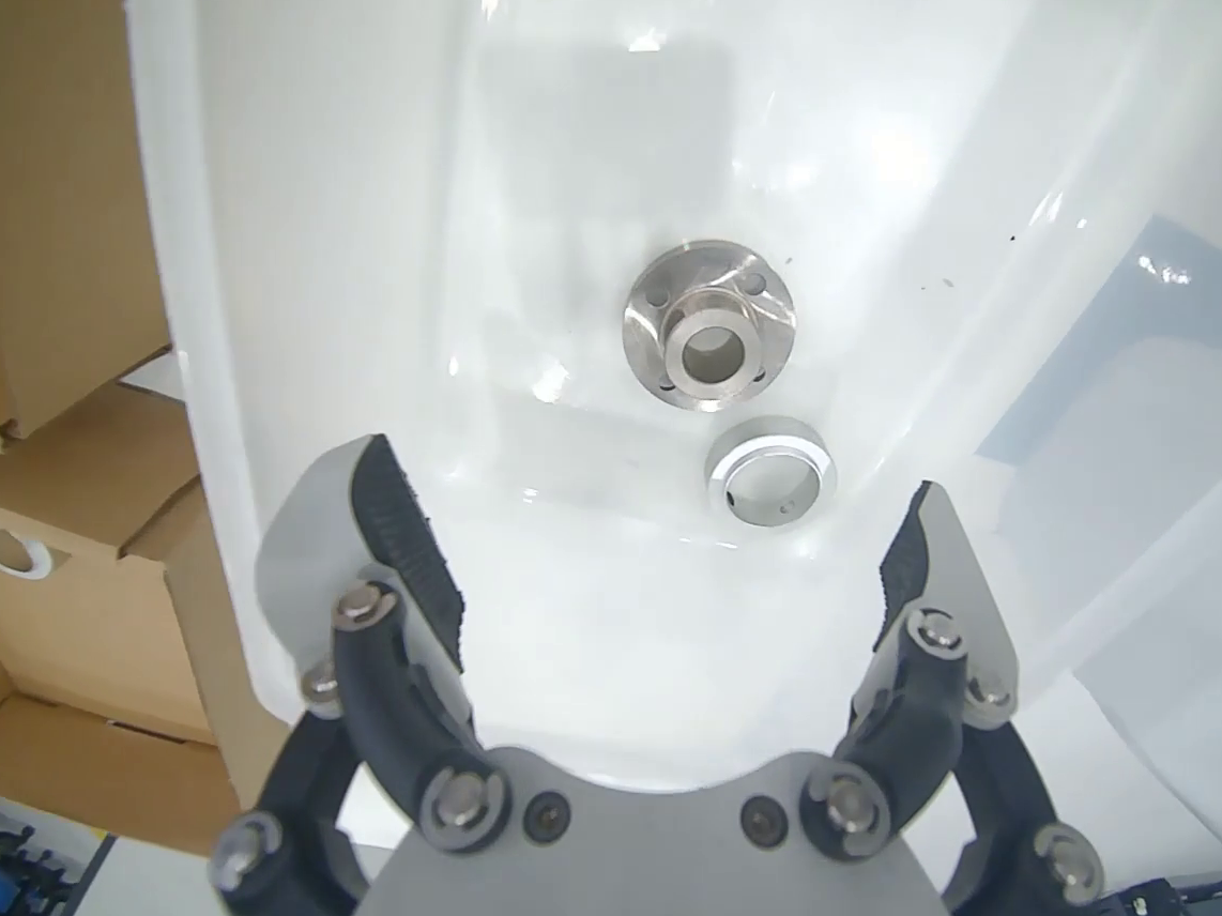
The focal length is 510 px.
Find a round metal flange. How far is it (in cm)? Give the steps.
Position in the image: (708, 326)
Edge pixels: (647, 387), (768, 266)
Size in the image = √((768 - 647)² + (387 - 266)²) = 171 px
Physical size ≈ 5.4 cm
Depth = focal length · physical size / size in the image = 510 · 5.4 / 171 = 16.1 cm
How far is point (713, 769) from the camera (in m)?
0.37
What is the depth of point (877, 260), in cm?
16.0
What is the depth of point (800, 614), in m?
0.26
